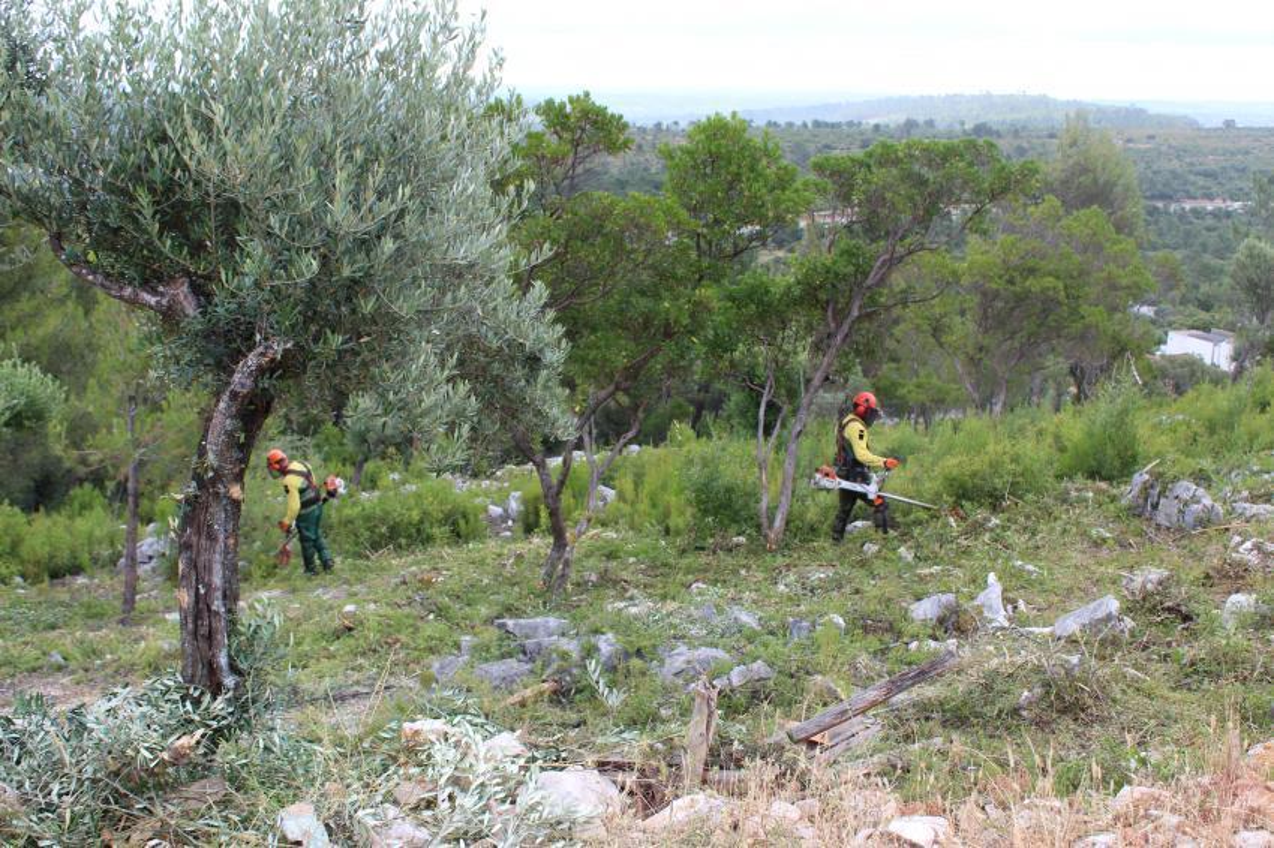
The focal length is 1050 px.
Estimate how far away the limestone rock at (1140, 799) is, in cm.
498.8
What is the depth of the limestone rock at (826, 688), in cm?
723.8
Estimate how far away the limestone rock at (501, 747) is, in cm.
579.7
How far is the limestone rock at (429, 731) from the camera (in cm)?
578.9
